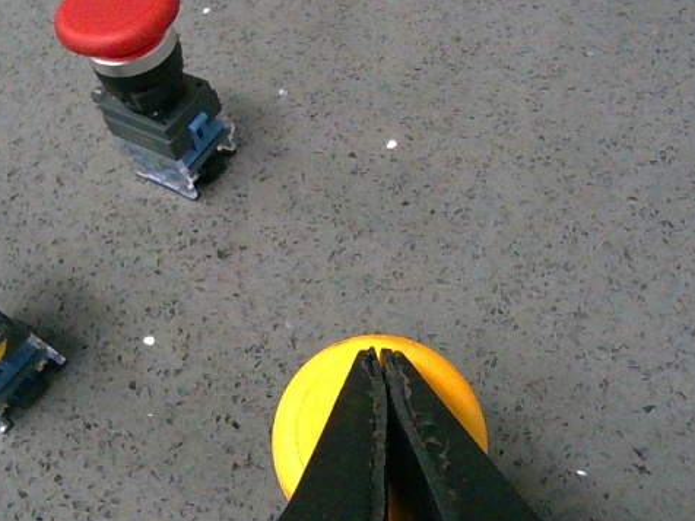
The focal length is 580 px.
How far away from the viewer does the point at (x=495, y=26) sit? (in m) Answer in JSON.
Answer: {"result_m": 0.258}
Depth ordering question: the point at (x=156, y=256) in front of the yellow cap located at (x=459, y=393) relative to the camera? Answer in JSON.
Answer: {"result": false}
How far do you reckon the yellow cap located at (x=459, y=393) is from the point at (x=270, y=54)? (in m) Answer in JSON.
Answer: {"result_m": 0.199}
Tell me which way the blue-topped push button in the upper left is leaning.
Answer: Its top is red, not blue.
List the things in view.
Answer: Red push-button switch, round yellow object, partly visible switch-like part, dark gripper fingers, speckled grey surface
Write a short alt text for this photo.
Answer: A dark gripper reaches over a round yellow object on a speckled grey surface, with a push-button switch nearby.
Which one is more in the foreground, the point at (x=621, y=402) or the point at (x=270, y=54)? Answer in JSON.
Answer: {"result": "point at (x=621, y=402)"}
